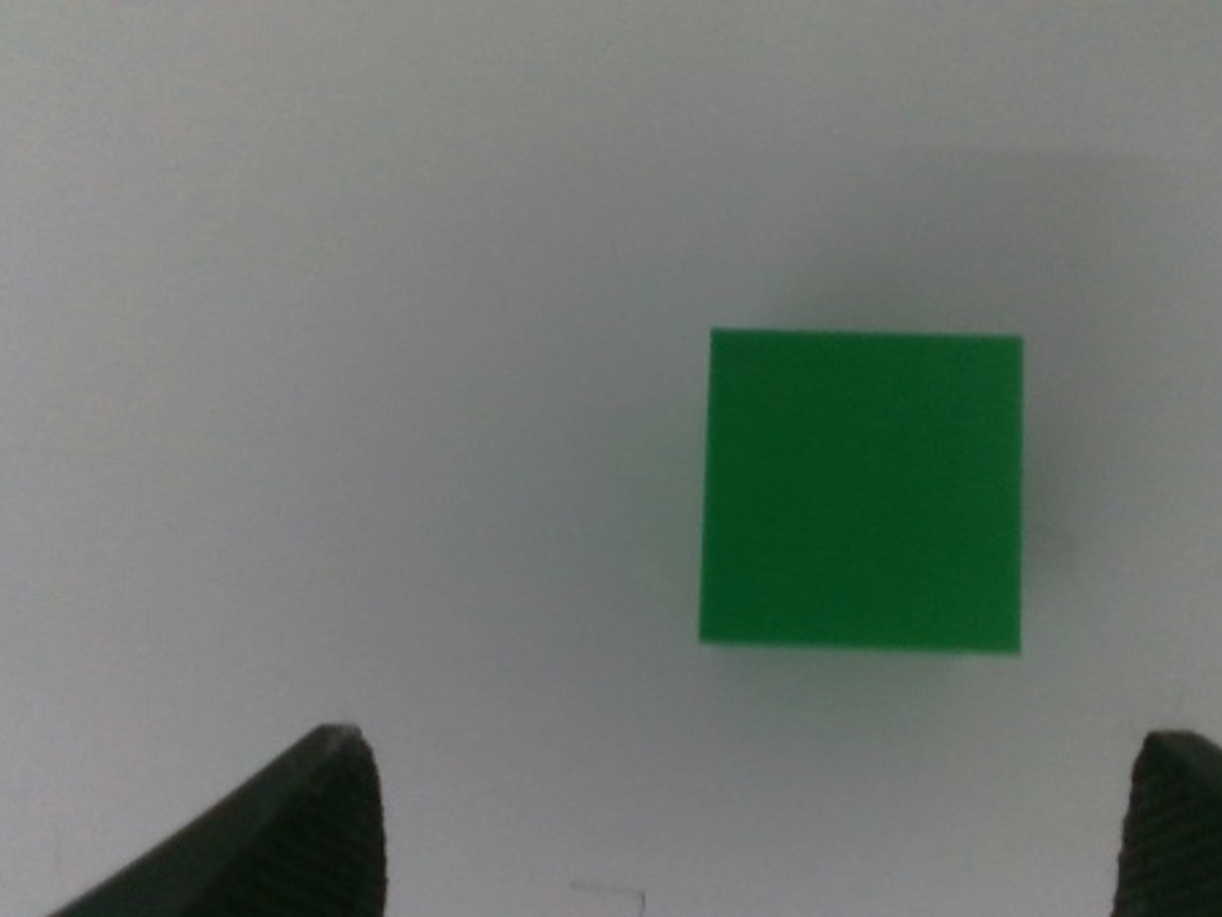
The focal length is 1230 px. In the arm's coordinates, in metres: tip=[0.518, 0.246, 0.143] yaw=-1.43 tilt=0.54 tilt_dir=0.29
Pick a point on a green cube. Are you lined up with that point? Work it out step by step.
Green cube: pixel (864, 488)
Spot straight below the gripper: (777, 766)
Offset right in the image ≈ 0.014 m
Offset up in the image ≈ 0.043 m
Image right, in the arm's axes = (cos(yaw), sin(yaw)) = (cos(-1.43), sin(-1.43)) = (0.140, -0.990)
Image up, in the arm's axes = (-sin(yaw), cos(yaw)) = (0.990, 0.140)
Move = offset right × image right + offset up × image up = 0.014 × (0.140, -0.990) + 0.043 × (0.990, 0.140) = (0.045, -0.008) m
Target = tip + move = (0.518, 0.246) + (0.045, -0.008) = (0.563, 0.238) m
Length of the move = √(0.045² + (-0.008)²) = 0.046 m
Lined up (within 0.02 m)? 0.046 ≥ 0.02, so no
